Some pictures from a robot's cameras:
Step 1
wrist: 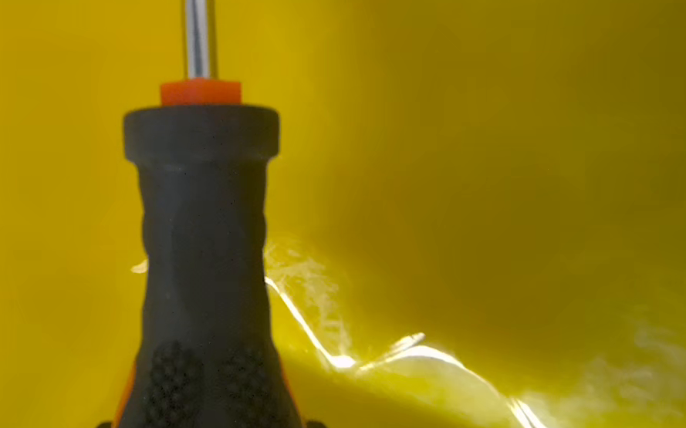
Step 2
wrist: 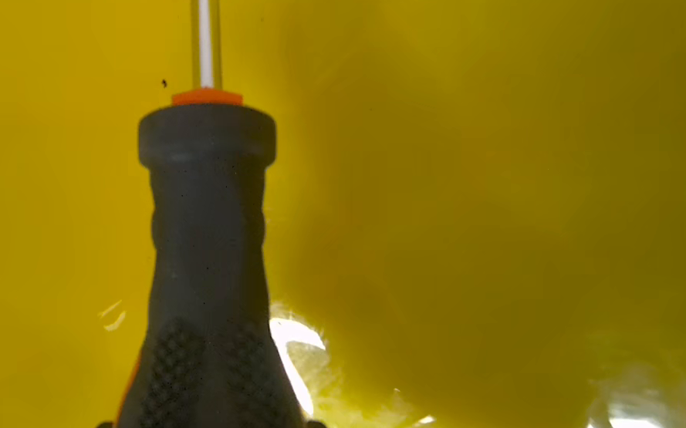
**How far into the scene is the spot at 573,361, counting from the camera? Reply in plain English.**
Around 12.3 cm.

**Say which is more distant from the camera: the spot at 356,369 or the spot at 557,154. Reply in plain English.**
The spot at 356,369 is more distant.

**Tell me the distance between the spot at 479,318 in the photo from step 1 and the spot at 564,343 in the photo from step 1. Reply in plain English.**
Straight line: 1.7 cm.

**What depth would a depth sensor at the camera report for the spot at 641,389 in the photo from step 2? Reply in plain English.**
Depth: 12.1 cm.

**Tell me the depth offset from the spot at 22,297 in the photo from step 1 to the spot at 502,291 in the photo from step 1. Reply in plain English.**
The spot at 502,291 in the photo from step 1 is farther by 3.2 cm.

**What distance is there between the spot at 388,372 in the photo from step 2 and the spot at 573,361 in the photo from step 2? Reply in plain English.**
Best guess: 3.8 cm.

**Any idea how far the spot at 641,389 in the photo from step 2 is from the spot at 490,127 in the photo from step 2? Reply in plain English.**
My estimate is 5.4 cm.

